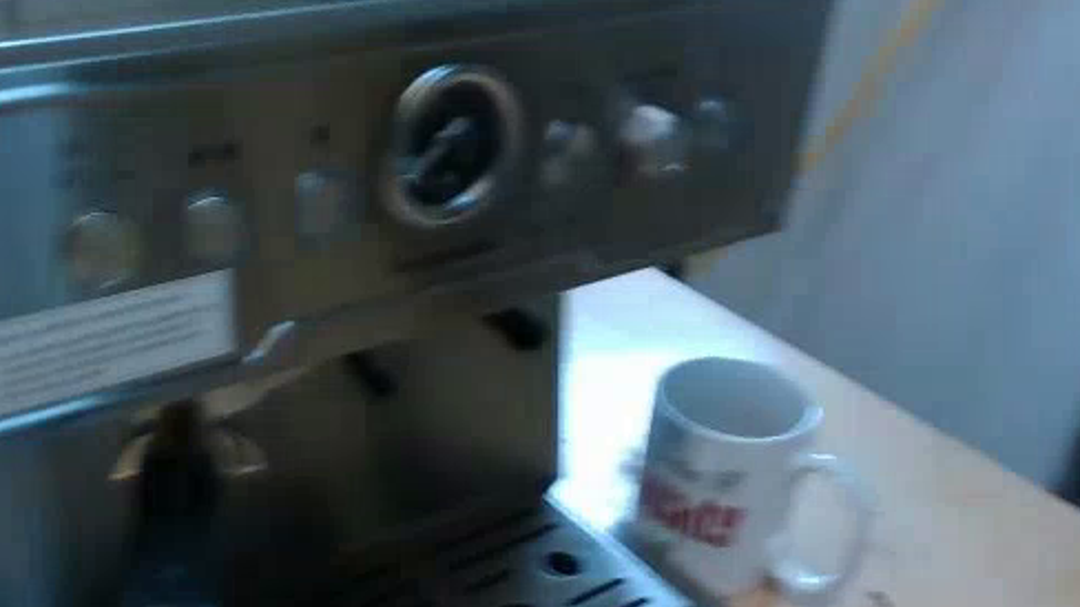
the white mug at (760, 413) depth	67 cm
the white mug at (760, 413) physical width	12 cm
